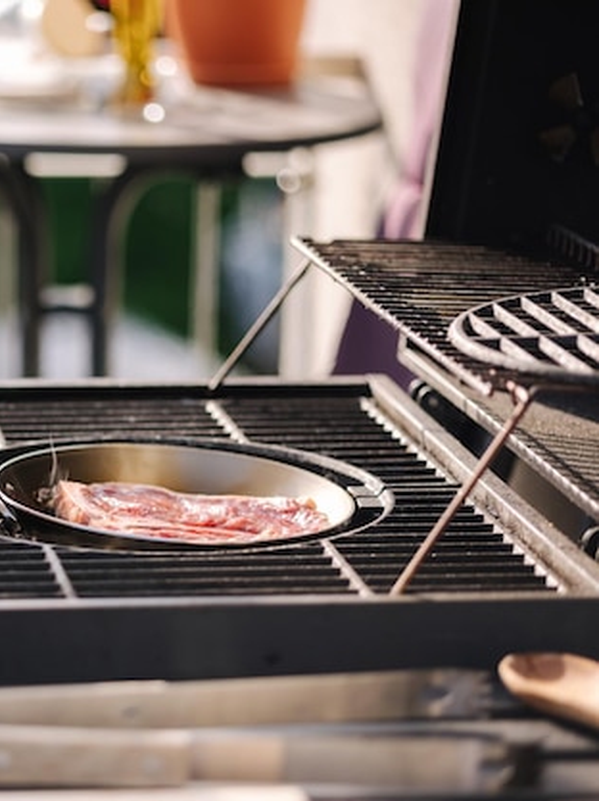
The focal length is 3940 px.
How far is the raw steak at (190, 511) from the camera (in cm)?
210.4
